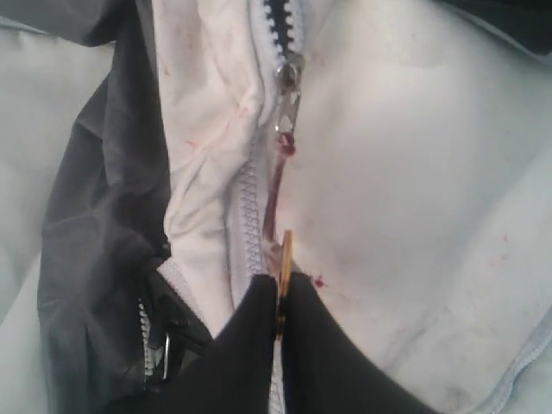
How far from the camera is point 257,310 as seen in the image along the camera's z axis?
0.093 m

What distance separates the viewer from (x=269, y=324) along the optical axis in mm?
90

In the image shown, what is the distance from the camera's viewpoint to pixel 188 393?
0.209 feet

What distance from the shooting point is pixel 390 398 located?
0.064 meters

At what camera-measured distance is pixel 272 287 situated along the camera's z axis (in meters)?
0.105

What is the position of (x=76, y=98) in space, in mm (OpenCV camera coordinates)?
(-100, -45, 215)

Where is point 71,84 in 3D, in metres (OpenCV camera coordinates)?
(-0.102, -0.052, 0.215)

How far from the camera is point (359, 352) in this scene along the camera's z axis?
78 mm

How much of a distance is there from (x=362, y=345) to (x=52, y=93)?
191mm

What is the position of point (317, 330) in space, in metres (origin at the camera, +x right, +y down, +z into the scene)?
(0.009, 0.029, 0.086)

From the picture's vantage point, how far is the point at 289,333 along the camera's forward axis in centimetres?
9.5

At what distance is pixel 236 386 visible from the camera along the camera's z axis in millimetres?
66

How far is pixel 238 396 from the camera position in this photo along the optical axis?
0.208 ft

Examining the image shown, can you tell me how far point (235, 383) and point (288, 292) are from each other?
0.121ft
